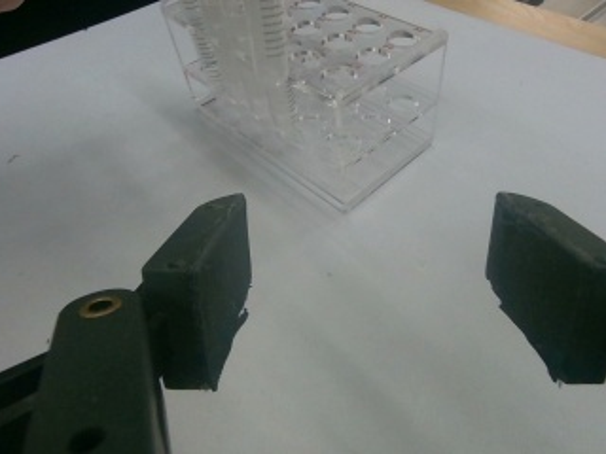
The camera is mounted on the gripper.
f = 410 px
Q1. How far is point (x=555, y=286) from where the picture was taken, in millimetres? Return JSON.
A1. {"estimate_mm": 75}

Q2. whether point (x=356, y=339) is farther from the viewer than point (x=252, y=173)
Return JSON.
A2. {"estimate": false}

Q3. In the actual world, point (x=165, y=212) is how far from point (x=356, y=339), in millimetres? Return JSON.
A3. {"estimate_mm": 133}

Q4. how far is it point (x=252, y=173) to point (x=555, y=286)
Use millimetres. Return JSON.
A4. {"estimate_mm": 205}

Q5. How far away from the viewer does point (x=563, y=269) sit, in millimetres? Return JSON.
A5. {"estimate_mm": 72}

